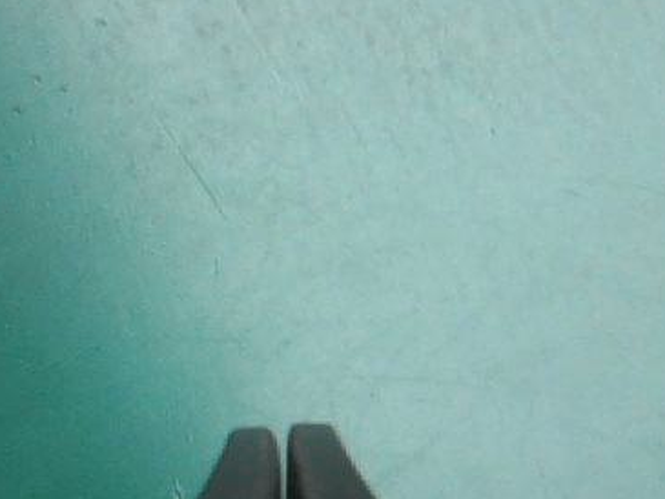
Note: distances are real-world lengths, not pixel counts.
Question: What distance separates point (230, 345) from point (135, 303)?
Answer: 3.1 centimeters

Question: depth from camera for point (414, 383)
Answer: 25.7 centimeters

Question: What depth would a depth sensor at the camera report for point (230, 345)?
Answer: 25.9 centimeters

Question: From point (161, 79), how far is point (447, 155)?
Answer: 9.3 centimeters

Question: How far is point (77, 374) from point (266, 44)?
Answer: 11.9 centimeters

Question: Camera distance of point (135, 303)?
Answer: 26.3 centimeters

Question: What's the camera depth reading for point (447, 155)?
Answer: 27.8 centimeters

